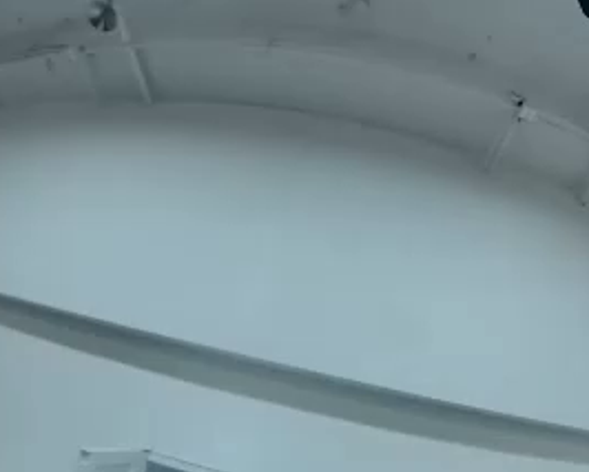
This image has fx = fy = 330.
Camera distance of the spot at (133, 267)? 1.6 m
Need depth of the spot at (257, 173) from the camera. 1.9 m
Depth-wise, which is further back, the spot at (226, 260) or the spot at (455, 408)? the spot at (226, 260)
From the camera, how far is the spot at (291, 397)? 1.3 m
